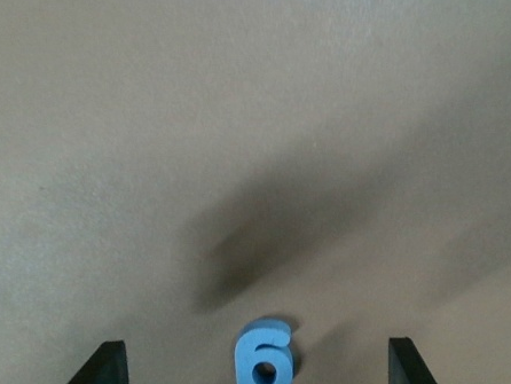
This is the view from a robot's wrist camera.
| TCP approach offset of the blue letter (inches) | 0.6 |
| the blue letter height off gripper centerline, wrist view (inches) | down by 0.5 |
